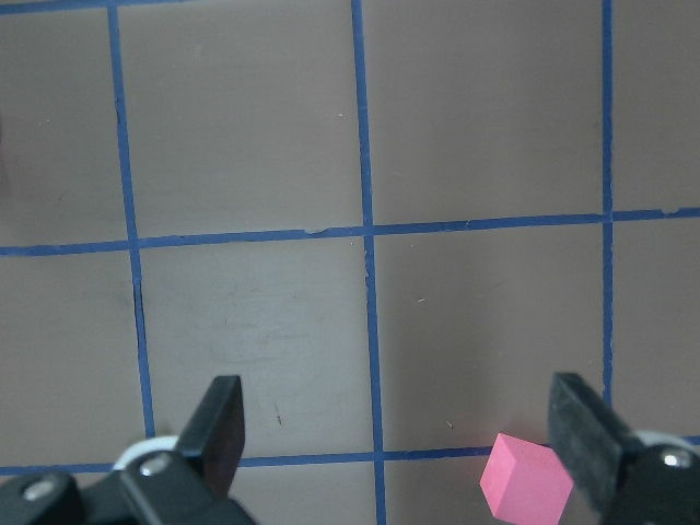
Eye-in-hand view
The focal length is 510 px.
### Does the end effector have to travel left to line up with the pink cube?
No.

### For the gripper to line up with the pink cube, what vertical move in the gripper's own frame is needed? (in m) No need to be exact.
A correction of 0.22 m down.

